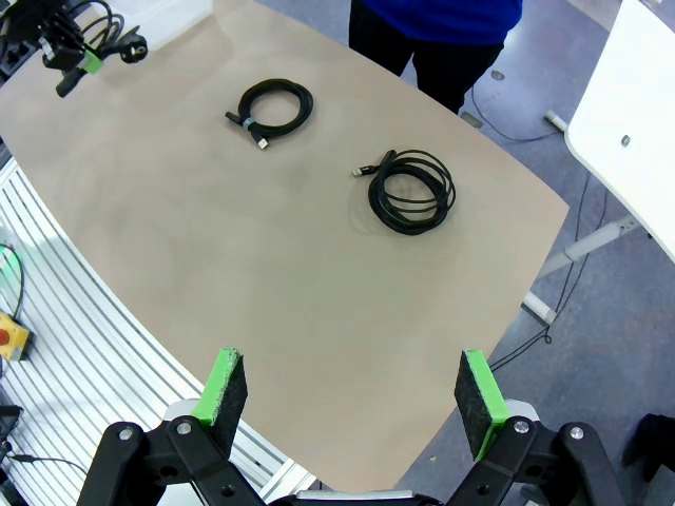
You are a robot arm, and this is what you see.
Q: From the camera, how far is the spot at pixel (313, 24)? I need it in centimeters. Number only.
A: 184.9
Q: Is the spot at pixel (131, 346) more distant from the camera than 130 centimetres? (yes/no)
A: no
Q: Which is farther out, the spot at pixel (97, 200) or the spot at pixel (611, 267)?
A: spot at pixel (611, 267)
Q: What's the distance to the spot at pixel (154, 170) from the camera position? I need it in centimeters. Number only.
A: 56.9
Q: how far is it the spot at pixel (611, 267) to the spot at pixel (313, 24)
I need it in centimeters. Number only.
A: 199.5
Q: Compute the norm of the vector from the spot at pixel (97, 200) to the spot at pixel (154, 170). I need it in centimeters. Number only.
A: 11.4
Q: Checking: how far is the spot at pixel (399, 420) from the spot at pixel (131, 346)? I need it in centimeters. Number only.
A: 49.0
